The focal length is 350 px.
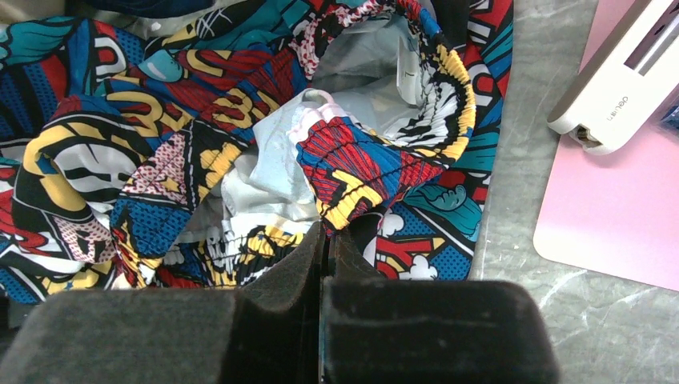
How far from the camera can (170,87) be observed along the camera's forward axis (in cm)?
22.5

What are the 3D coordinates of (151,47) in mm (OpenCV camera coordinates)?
(-139, -103, 247)

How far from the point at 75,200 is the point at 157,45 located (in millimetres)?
116

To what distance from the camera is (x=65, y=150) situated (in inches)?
7.21

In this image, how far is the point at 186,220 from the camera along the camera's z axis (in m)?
0.211

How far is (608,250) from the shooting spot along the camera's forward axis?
22.0cm

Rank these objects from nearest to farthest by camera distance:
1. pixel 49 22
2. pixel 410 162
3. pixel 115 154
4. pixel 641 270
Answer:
pixel 410 162, pixel 115 154, pixel 641 270, pixel 49 22

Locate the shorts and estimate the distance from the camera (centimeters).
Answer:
(120, 161), 19.7 centimeters

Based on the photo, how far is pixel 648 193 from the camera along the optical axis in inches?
8.36

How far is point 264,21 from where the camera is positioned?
0.726 ft

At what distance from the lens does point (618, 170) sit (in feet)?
0.704

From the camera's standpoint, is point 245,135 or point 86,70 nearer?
point 245,135

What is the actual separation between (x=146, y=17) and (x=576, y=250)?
0.354 metres

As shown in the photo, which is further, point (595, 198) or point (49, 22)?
point (49, 22)

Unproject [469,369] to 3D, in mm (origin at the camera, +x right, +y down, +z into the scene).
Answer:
(10, 15, 29)

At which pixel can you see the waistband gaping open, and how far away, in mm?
(448, 88), 165 mm

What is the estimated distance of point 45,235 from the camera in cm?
22.8

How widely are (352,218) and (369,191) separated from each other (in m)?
0.012

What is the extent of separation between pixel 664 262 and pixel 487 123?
0.462 feet
